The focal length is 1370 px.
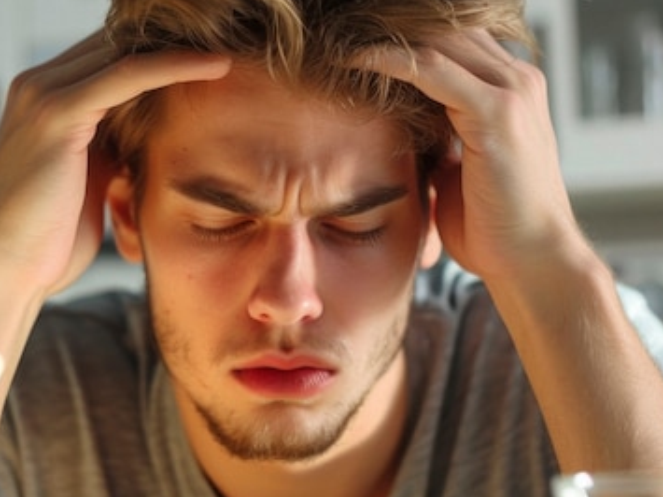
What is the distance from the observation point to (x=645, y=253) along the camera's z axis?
227 cm

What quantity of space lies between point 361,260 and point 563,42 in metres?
1.23

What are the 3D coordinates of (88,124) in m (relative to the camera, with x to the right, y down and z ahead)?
(-0.19, -0.10, 1.06)

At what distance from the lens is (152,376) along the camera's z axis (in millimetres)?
1229

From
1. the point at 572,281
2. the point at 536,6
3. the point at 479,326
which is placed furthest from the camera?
the point at 536,6

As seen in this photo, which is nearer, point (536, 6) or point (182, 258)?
point (182, 258)

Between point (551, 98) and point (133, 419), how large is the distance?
1.14 m

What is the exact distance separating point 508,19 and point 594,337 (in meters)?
0.27

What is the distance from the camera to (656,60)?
2.22 meters

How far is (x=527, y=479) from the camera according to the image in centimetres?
110

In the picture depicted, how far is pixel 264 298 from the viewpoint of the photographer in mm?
980

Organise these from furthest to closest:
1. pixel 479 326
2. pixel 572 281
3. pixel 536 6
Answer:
pixel 536 6
pixel 479 326
pixel 572 281

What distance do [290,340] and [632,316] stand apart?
31cm

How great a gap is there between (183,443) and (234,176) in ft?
0.87

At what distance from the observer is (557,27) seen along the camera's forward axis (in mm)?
2170

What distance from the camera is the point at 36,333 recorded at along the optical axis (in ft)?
4.11

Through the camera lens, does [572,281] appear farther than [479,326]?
No

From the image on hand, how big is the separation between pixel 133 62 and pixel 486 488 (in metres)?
0.44

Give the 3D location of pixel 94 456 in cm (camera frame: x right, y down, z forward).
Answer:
(-20, 18, 117)

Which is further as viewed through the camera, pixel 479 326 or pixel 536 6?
pixel 536 6

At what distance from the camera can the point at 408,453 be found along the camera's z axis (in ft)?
3.69

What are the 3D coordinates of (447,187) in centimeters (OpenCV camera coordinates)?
(10, -5, 114)

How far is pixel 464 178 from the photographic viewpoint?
1.06 meters
